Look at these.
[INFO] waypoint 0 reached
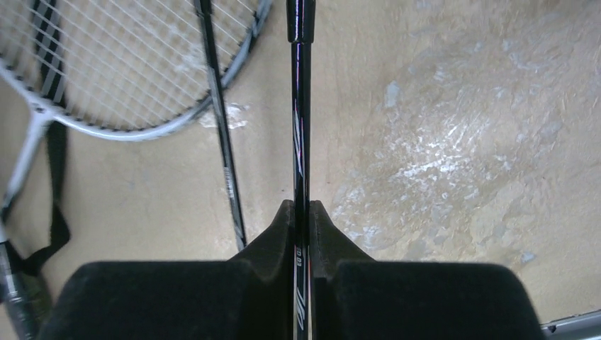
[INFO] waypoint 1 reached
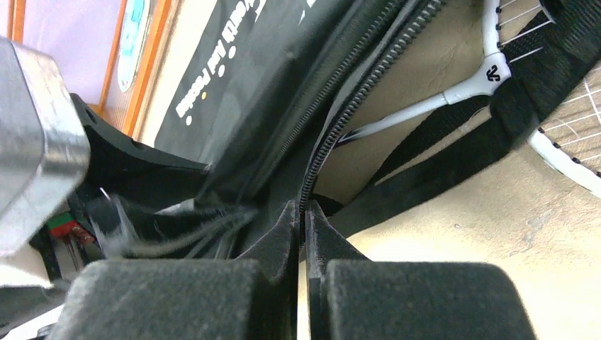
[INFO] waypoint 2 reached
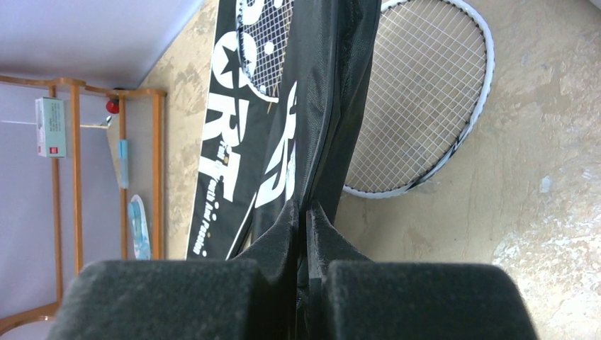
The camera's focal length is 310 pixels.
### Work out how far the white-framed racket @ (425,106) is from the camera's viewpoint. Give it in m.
Roughly 0.334 metres

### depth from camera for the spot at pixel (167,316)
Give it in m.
Roughly 0.030 metres

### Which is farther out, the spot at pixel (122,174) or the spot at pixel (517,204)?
The spot at pixel (122,174)

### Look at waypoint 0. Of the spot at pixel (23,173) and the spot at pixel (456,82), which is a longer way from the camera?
The spot at pixel (23,173)

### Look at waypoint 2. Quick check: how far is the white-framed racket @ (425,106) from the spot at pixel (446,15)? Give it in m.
Roughly 0.094 metres

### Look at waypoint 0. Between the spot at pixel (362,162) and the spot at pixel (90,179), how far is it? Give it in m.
Roughly 0.211 metres

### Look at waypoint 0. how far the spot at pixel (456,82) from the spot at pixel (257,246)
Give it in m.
Roughly 0.158 metres

